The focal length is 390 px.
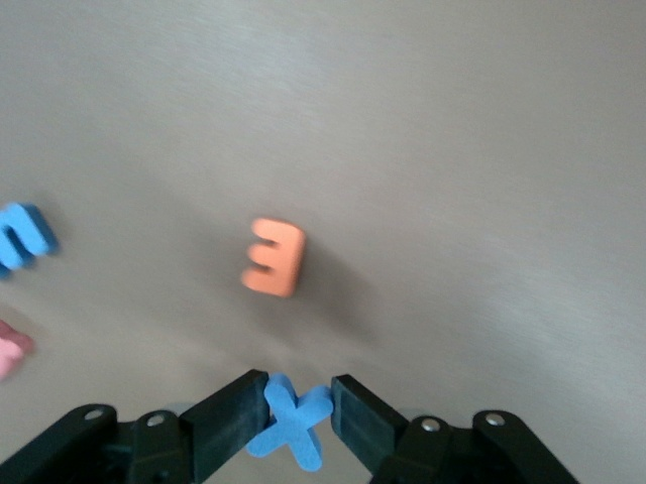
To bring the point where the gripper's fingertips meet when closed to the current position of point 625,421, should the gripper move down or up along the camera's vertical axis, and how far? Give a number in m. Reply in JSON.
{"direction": "down", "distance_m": 0.023}

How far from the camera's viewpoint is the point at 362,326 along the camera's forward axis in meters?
0.183

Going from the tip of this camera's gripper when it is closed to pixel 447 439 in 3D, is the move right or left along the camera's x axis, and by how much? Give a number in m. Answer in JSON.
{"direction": "right", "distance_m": 0.043}

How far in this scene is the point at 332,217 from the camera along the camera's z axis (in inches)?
6.89

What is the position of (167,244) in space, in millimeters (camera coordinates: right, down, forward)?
(-73, -1, 179)

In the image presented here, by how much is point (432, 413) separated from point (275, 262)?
106 mm

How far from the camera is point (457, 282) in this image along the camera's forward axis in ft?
0.585

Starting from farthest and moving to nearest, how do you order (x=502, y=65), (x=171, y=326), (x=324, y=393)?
(x=171, y=326)
(x=502, y=65)
(x=324, y=393)

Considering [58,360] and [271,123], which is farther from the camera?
[58,360]

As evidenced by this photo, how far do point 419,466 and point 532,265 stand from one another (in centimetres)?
11.8

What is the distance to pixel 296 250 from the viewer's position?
17.0cm

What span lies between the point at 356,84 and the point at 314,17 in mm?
32

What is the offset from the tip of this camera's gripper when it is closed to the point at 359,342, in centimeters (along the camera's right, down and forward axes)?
(2.6, -1.7, 2.0)

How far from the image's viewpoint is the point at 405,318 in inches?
7.15

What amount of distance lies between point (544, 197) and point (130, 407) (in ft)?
0.720

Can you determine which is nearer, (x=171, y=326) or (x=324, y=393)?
(x=324, y=393)

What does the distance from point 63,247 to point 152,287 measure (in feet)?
0.149

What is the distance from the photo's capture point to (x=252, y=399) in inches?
5.34

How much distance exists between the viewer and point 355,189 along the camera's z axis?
173mm

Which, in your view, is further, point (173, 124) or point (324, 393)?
point (173, 124)

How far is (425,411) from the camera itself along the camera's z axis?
0.189 metres

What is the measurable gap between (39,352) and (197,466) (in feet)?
0.491

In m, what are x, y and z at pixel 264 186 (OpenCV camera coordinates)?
(-0.027, -0.027, 0.173)

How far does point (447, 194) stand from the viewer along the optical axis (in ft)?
0.565

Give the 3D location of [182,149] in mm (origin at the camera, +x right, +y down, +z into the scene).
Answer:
(-63, -43, 172)

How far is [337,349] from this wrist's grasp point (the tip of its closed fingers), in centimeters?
2.9

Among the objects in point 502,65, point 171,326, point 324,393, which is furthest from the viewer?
point 171,326
